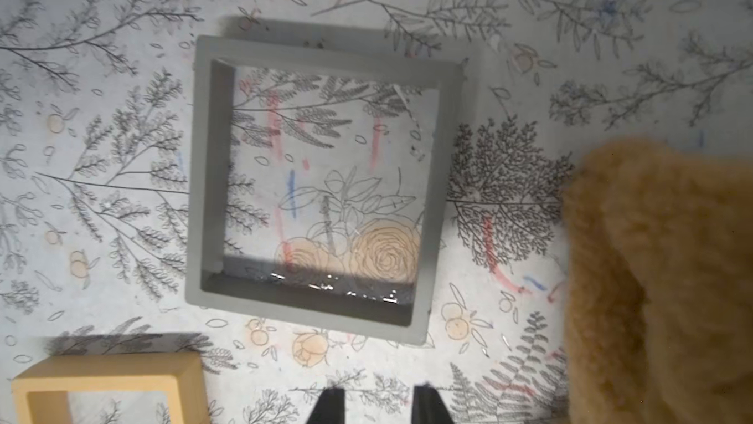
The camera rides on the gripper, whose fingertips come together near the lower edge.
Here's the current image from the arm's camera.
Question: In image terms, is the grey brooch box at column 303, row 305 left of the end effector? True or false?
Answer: True.

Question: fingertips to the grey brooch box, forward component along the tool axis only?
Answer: 0.067m.

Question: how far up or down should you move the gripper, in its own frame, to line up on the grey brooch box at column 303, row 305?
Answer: Down: 0.028m.

